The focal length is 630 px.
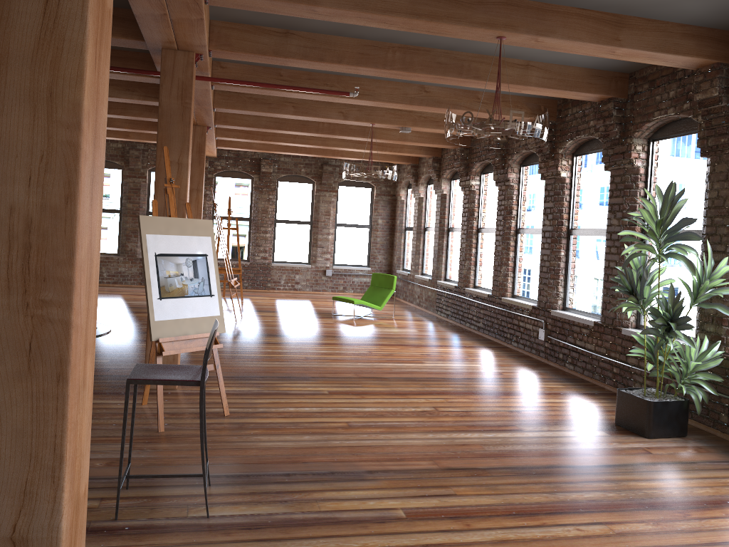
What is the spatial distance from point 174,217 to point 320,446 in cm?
211

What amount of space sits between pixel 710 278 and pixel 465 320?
6.05m

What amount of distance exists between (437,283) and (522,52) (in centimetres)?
673

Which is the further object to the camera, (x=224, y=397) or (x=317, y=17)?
(x=224, y=397)

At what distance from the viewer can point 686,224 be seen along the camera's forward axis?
4.90 m

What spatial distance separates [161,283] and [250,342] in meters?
3.66

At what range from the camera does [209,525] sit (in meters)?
3.21

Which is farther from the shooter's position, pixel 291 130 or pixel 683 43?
pixel 291 130

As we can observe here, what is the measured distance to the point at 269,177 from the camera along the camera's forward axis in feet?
48.9

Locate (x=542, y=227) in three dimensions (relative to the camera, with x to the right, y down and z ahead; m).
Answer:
(2.38, -0.22, 8.44)

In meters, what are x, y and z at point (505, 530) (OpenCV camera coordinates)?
(0.75, 1.51, 3.33)

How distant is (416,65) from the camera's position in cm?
619

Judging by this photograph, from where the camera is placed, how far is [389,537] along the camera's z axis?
319cm

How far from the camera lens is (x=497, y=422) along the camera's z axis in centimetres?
534

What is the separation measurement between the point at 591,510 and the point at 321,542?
1630mm

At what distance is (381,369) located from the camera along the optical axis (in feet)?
23.5

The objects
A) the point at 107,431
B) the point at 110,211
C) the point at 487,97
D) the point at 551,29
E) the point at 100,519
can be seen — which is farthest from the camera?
the point at 110,211

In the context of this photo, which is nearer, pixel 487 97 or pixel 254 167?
pixel 487 97

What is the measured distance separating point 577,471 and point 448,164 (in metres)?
8.33

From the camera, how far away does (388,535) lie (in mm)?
3202

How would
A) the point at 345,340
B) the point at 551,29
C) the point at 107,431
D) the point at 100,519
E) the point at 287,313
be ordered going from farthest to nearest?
the point at 287,313, the point at 345,340, the point at 551,29, the point at 107,431, the point at 100,519

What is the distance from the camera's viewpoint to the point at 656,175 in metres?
6.56

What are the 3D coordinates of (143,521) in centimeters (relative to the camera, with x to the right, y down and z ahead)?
(-112, 141, 321)
